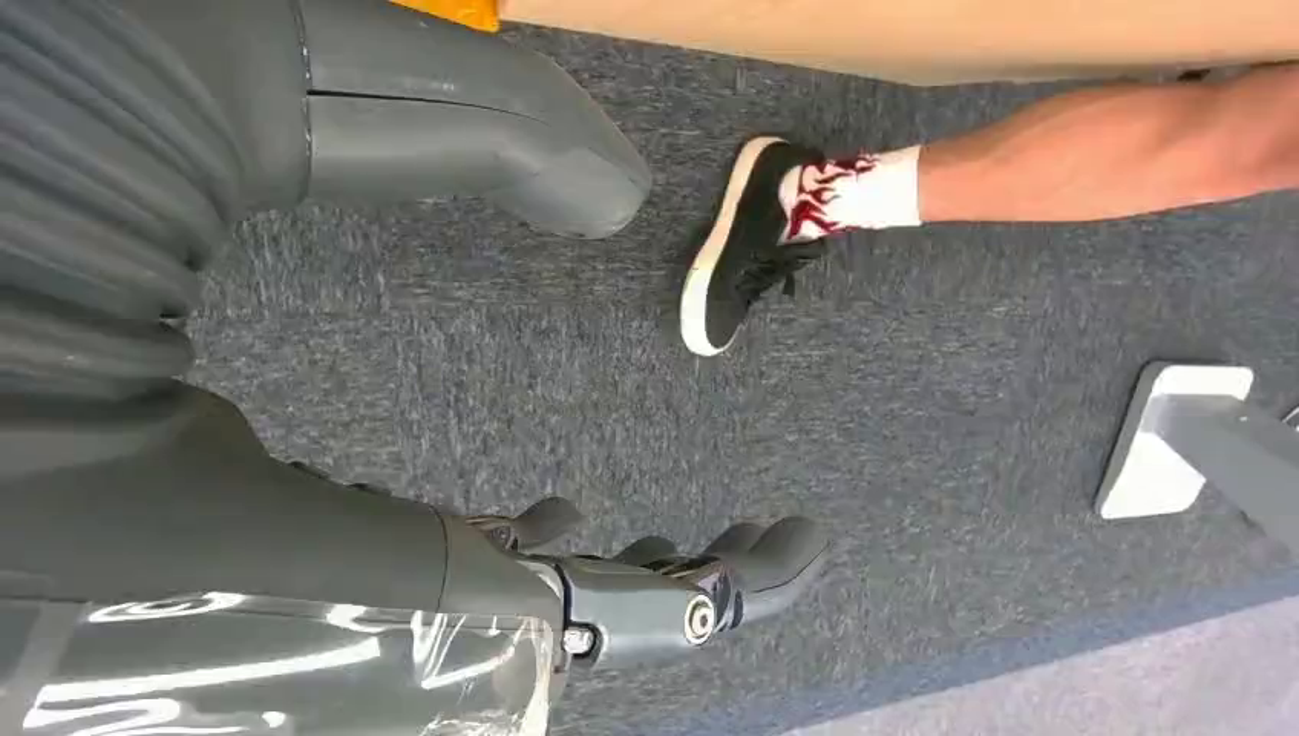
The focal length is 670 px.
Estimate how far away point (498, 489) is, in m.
0.861
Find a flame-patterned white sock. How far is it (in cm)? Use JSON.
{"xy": [854, 192], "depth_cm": 72.5}
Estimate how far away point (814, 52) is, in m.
0.734
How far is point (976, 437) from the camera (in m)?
1.149
